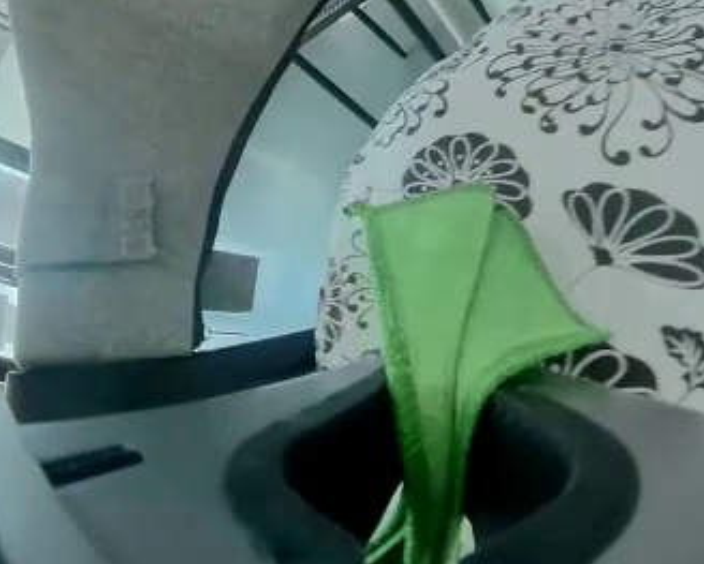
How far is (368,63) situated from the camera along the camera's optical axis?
1.040m

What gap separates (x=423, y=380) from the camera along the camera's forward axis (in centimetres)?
10.4

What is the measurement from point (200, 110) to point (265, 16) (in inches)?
3.32

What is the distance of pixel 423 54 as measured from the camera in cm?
83.9

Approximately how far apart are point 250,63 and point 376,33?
0.882 m

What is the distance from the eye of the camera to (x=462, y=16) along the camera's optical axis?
1.143ft

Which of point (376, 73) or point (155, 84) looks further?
point (376, 73)

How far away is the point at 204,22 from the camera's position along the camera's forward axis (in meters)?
0.182

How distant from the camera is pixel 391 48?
87.0 cm

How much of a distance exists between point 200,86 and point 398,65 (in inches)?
37.88

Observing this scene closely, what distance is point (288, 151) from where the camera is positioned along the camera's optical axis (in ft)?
4.906

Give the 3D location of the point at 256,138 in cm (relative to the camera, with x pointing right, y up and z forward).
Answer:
(-57.8, 78.8, 175.4)

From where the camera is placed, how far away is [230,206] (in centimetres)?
183.7

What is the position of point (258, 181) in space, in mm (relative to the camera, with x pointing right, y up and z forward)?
(-497, 498, 1640)

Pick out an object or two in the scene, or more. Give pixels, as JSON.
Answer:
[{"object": "green cloth", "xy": [451, 299]}]

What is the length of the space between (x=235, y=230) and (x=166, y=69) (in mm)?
1621

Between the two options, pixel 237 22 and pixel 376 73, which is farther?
pixel 376 73

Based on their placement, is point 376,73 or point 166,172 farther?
point 376,73
